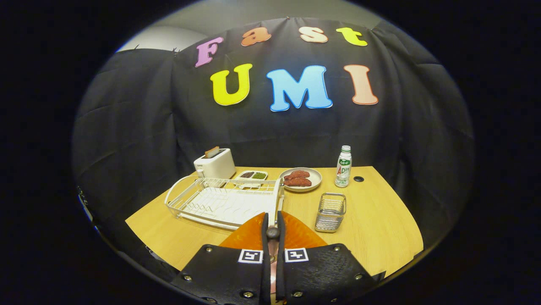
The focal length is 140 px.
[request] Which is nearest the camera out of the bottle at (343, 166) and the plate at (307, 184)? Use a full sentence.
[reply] Comparing the bottle at (343, 166) with the plate at (307, 184), the nearer to the camera is the bottle.
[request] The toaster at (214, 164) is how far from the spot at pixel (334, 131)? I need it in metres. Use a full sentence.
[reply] From the spot at pixel (334, 131) to the toaster at (214, 164) it is 0.657m.
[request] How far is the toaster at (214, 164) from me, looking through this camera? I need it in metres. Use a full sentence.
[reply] The estimated depth of the toaster at (214, 164) from the camera is 0.620m.
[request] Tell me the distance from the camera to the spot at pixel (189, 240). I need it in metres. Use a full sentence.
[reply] The distance between the lens and the spot at pixel (189, 240) is 0.290m.
